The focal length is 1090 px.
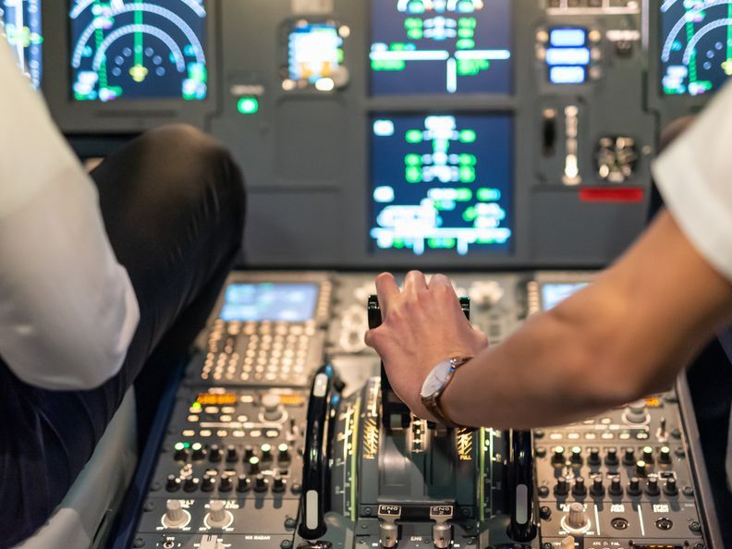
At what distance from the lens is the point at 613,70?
2976 millimetres

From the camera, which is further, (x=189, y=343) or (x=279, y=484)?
(x=189, y=343)

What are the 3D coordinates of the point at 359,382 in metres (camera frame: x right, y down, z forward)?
(-0.02, 0.26, 2.65)

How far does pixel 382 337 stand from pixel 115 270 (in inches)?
16.5

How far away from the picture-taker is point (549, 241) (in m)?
3.06

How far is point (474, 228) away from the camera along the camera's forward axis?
10.0ft

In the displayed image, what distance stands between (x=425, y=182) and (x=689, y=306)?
80.1 inches

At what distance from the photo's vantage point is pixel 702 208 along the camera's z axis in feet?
3.16

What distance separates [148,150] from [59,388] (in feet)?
3.11

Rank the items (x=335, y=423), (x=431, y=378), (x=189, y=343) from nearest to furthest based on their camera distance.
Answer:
(x=431, y=378) → (x=335, y=423) → (x=189, y=343)

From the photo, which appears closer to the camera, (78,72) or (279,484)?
(279,484)

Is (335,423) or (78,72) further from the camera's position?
(78,72)

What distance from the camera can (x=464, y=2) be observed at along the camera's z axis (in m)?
2.97

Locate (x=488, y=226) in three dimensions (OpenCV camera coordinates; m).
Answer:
(0.34, -0.13, 3.05)

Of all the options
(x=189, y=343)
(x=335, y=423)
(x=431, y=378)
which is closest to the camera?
(x=431, y=378)

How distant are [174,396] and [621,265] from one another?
1603mm

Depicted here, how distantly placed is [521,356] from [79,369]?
64 cm

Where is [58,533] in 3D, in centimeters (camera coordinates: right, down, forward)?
(-52, 44, 184)

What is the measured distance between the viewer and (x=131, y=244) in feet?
6.76

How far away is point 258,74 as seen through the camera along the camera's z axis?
3.06m

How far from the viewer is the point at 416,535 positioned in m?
2.00

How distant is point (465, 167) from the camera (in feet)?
9.92

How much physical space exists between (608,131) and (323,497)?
146 centimetres
